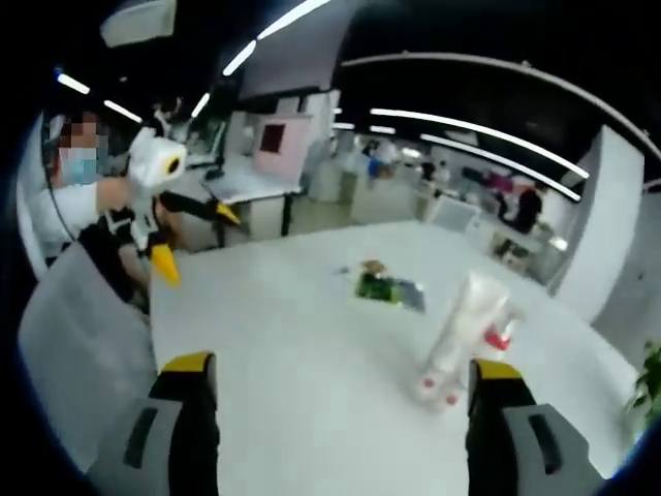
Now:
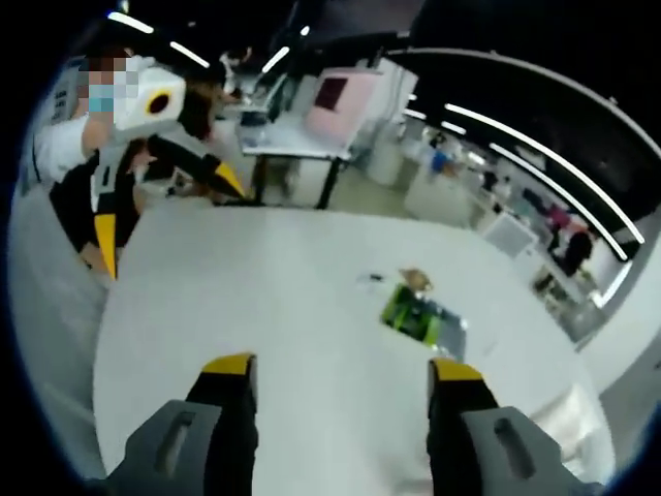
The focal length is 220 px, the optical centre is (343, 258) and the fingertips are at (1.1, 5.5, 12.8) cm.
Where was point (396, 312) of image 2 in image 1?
[365, 288]
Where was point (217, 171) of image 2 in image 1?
[218, 210]
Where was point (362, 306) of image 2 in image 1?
[338, 291]
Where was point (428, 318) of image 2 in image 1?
[389, 288]
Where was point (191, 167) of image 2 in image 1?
[198, 211]
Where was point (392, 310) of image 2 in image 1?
[362, 287]
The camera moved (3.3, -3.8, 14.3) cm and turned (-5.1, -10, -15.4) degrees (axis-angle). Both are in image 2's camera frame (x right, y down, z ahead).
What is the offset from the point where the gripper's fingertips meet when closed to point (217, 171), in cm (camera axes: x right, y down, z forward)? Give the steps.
In image 1: (218, 210)
Lens distortion: too large to triangulate
Depth: about 20.2 cm
Right of the camera: about -14.1 cm
Down from the camera: about -9.8 cm
From the fingertips = (right, down, depth) - fingertips = (-14.1, -9.8, 20.2) - (1.1, 5.5, 12.8) = (-15.2, -15.3, 7.4) cm
Would the fingertips close on that exact spot? no
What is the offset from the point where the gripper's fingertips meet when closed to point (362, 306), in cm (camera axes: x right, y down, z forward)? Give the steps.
In image 1: (338, 291)
Lens distortion: small
With the camera's turn undone = (338, 291) rotated by (5.1, 10, 15.4) degrees = (370, 274)
Disparity in y = 274 - 306 = -32 px
Pixels from centre = 274 - 258 = 16 px
Depth = (focal length * move down - pixels from centre * move ahead) / disparity = (220 * (-3.8) - 16 * 14.3) / (-32) = (-836 - 228.8) / (-32) = -1064.8 / (-32) = 33.3 cm
Right of the camera = (x - centre x) * depth / focal length = (362 - 343) * 33.3 / 220 = 2.9 cm
Down from the camera = (y - centre y) * depth / focal length = (306 - 258) * 33.3 / 220 = 7.3 cm
From the fingertips = (right, down, depth) - fingertips = (2.9, 7.3, 33.3) - (1.1, 5.5, 12.8) = (1.8, 1.8, 20.5) cm
Would the fingertips close on that exact spot? no
